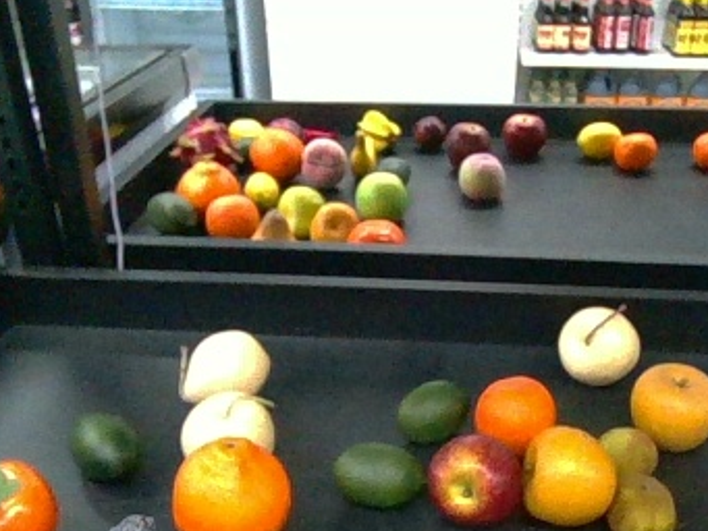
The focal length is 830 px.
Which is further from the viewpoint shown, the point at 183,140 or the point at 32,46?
the point at 183,140

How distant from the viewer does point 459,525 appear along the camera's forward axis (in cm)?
69.6

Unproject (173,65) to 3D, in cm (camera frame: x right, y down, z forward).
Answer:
(-38.7, -42.8, 189.0)

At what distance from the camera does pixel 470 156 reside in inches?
58.24

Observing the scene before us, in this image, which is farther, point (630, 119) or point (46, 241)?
point (630, 119)

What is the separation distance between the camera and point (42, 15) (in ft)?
3.185

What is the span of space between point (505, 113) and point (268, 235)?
0.815m

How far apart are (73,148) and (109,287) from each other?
16.9 cm

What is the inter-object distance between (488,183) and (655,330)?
544mm

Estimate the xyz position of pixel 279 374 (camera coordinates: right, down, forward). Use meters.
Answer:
(-0.084, 0.125, 0.945)

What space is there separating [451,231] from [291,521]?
723mm

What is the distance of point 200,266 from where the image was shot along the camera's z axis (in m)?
1.144

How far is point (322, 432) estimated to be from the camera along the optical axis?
83.7 cm

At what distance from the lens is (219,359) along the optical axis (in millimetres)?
868

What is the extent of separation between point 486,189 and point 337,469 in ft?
2.666

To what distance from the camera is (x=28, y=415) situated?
2.902 feet

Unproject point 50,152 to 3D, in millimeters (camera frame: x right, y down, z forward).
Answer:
(-358, -131, 1034)

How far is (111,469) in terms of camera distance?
2.488 ft

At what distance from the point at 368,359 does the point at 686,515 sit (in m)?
0.407

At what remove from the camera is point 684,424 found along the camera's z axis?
76.2cm

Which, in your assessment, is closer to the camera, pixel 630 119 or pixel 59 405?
pixel 59 405
